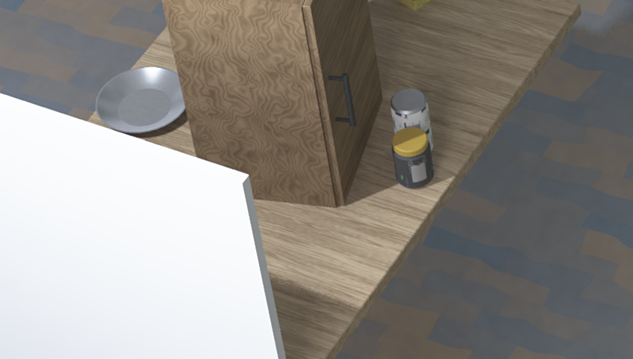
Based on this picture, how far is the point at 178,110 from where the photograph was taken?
5.347 m

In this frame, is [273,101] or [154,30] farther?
[154,30]

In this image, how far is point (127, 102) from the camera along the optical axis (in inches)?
212.55

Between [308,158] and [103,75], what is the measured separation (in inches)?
69.06

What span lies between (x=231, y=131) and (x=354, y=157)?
0.796 feet

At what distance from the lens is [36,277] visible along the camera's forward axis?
4.932 metres

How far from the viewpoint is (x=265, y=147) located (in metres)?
5.075

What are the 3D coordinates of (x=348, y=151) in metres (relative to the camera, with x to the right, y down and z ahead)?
(0.056, -0.050, 5.124)

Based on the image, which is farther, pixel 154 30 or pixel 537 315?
pixel 154 30

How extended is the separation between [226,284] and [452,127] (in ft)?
2.529

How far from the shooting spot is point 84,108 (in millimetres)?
6665

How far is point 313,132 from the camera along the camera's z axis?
5.014 metres

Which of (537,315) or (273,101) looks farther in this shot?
(537,315)

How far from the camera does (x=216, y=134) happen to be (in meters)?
5.085

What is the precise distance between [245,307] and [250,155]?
510 millimetres

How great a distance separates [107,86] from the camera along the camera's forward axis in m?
5.410

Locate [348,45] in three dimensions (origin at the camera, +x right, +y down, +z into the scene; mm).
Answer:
(56, -235, 5054)

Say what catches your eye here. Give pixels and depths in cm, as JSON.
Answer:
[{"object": "plate", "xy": [140, 99], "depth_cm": 540.0}]
